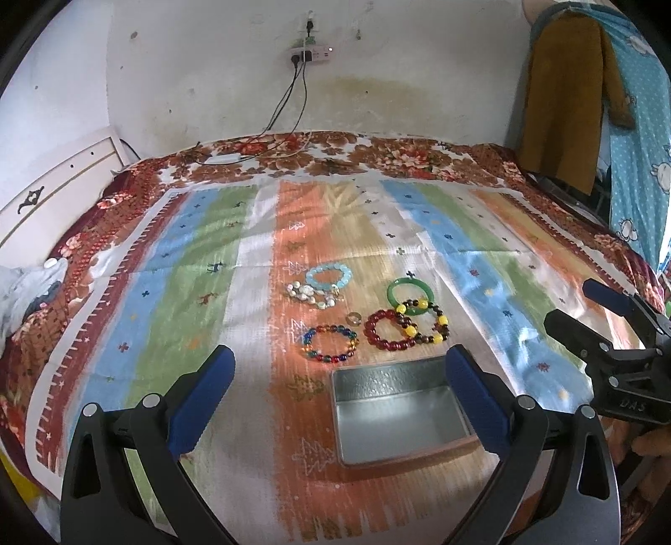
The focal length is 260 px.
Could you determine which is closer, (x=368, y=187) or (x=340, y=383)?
(x=340, y=383)

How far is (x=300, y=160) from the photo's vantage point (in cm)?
87.5

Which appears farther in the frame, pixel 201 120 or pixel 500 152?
pixel 500 152

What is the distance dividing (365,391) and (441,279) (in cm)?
26.0

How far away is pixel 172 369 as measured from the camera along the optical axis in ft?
0.846

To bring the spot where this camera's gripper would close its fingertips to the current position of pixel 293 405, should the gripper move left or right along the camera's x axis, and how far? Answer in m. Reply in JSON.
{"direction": "left", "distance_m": 0.049}

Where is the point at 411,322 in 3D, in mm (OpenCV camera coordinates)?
(103, 65, 356)

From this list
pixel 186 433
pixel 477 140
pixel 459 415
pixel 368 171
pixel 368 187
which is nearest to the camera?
pixel 186 433

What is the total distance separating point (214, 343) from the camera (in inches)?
11.69

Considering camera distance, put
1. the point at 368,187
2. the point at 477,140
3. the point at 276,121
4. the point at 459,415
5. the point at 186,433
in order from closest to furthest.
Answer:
the point at 186,433 → the point at 459,415 → the point at 368,187 → the point at 276,121 → the point at 477,140

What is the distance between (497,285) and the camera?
1.397 feet

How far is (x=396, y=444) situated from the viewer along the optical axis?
216 mm

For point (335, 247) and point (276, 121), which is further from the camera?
point (276, 121)

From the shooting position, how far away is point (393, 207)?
2.066 ft

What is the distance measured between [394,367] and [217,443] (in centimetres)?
19.5

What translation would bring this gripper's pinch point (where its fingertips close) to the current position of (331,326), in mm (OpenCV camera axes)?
(-10, 31, 205)

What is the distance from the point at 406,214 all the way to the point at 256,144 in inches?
28.92

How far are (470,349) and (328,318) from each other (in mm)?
201

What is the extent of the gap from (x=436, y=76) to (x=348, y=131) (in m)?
0.522

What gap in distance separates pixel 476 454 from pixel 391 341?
0.182 meters

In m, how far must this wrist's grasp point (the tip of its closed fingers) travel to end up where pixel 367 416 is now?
0.160

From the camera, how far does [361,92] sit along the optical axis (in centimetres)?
90.9

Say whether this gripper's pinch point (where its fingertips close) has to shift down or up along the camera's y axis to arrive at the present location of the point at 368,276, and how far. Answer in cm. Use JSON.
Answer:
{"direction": "up", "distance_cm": 3.6}

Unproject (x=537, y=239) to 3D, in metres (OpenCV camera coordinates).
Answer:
(0.583, -0.112, 0.594)

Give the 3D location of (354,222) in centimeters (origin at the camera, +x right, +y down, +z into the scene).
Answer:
(3.2, -12.1, 56.1)

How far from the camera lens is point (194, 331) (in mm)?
311

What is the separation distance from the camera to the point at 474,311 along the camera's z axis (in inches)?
14.54
